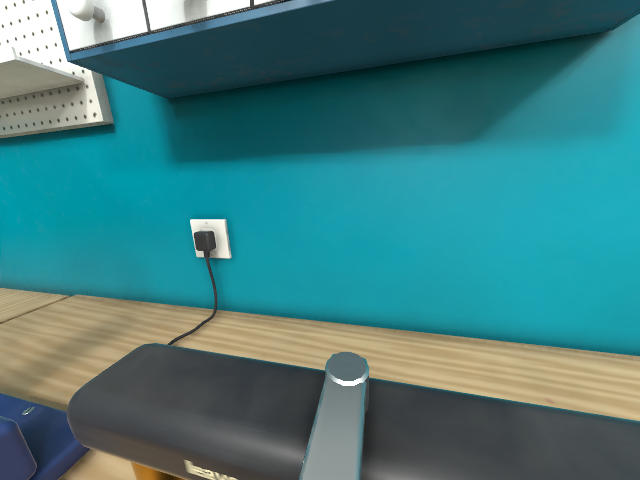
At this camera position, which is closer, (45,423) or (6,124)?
(45,423)

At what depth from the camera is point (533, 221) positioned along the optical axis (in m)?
0.35

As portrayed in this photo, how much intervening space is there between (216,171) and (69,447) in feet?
1.35

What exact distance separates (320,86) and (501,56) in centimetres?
24.9

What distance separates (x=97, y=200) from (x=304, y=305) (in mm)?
544

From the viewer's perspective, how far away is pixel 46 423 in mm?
263

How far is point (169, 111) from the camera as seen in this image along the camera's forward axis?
442 millimetres

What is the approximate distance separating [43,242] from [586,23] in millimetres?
1141

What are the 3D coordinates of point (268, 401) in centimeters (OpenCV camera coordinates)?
(-2.3, 7.2, 10.4)

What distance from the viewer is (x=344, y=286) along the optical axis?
17.59 inches

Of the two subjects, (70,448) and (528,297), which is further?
(528,297)

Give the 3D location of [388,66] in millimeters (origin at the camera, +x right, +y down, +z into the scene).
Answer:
(101, -256, 341)

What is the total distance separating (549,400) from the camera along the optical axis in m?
0.29

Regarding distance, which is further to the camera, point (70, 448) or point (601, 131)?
point (601, 131)

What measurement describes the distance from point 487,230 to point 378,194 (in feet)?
0.58

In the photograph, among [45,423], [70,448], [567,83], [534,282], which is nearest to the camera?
[70,448]

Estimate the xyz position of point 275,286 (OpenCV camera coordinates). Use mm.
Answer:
(-93, 97, 485)

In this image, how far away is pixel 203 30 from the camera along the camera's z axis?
0.811 feet

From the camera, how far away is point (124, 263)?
573 mm

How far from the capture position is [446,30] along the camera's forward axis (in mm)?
264

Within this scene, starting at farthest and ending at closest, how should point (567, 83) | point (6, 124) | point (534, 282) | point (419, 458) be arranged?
point (6, 124) > point (534, 282) > point (567, 83) > point (419, 458)

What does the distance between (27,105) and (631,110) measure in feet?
3.42

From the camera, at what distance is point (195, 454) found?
0.09 m
